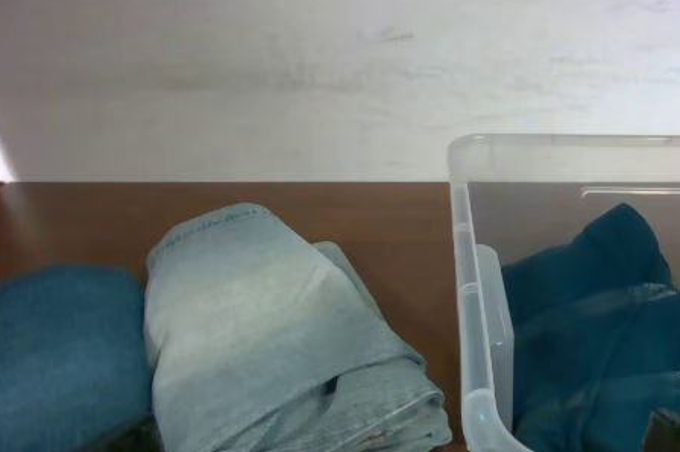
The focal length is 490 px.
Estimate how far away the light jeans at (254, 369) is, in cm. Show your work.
Actual span ≈ 15.0 cm
Endpoints: (153, 384), (412, 348)
Span in pixels = √((412 − 153)² + (384 − 348)²) = 261 px
Distance from the camera = focal length × actual span / span in pixels = 490 × 15.0 / 261 = 28.2 cm
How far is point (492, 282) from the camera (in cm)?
23.3
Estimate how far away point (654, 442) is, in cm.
9.1
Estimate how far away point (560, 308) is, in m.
0.293
